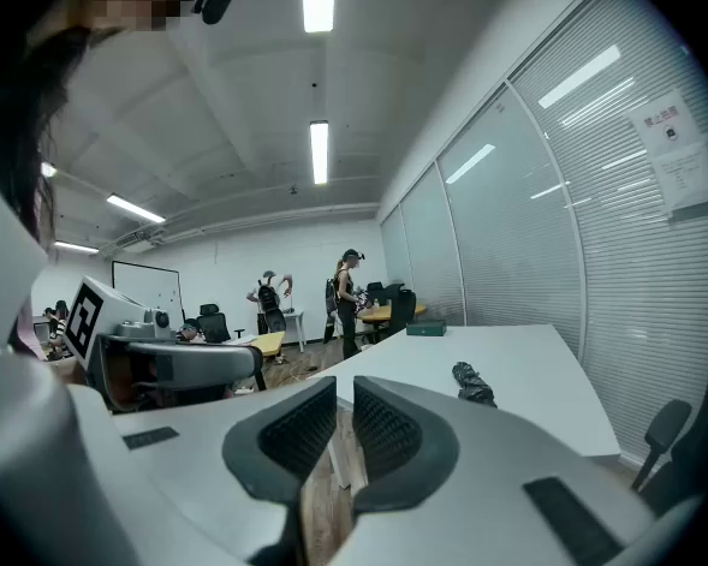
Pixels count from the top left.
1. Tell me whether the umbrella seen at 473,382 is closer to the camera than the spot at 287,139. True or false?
true
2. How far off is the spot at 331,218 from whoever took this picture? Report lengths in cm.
349.7 cm
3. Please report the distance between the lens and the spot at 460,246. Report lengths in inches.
62.5 in
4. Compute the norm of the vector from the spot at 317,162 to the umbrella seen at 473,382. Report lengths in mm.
2582 mm
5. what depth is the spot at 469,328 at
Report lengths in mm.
1059 mm
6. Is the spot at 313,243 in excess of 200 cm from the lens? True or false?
true
